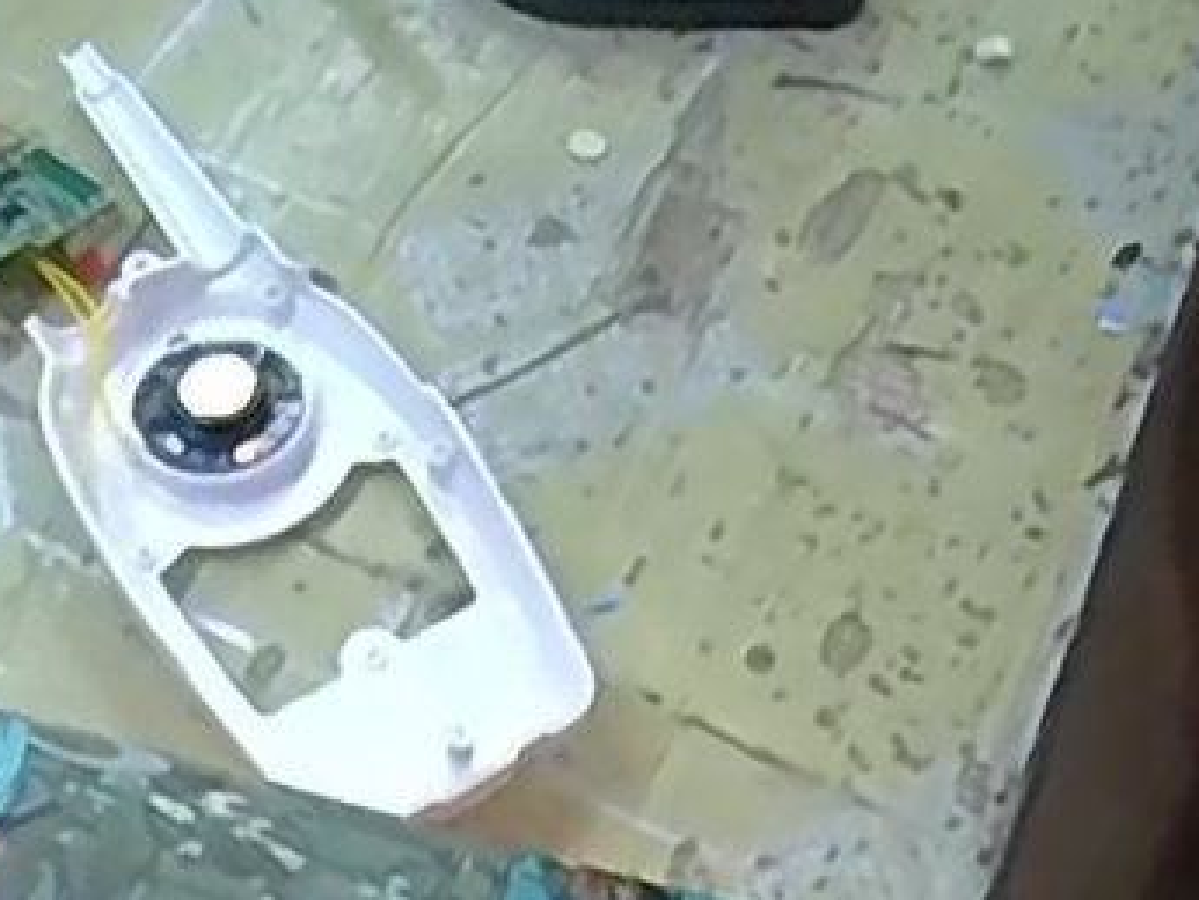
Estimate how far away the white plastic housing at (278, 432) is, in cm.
33.6
